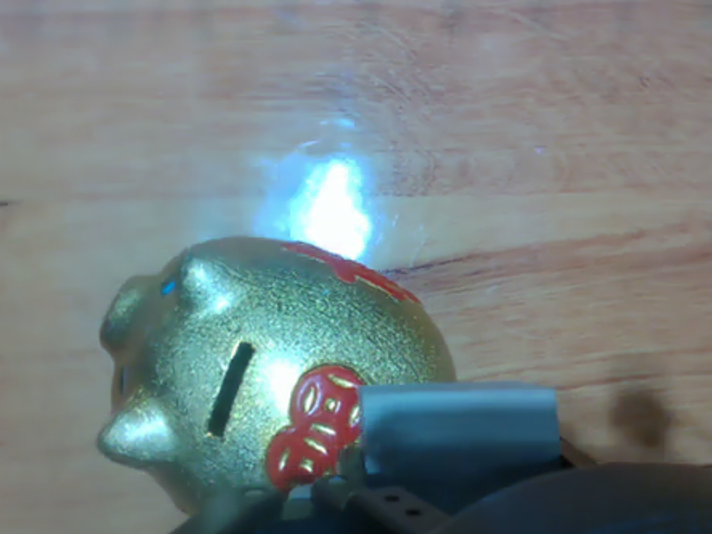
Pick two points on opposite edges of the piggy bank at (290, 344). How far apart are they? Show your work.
Real span ≈ 13.5 cm
Endpoints: (98, 446), (399, 287)
Apparent span = √((399 - 98)² + (446 - 287)²) = 340 px
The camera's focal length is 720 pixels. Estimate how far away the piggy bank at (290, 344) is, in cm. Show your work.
Depth = focal length × real span / apparent span = 720 × 13.5 / 340 = 28.6 cm
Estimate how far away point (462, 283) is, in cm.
38.6
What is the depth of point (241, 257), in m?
0.289
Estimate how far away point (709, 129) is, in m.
0.384
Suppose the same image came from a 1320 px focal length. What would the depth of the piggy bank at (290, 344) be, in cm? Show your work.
Depth = focal length × real span / apparent span = 1320 × 13.5 / 340 = 52.4 cm
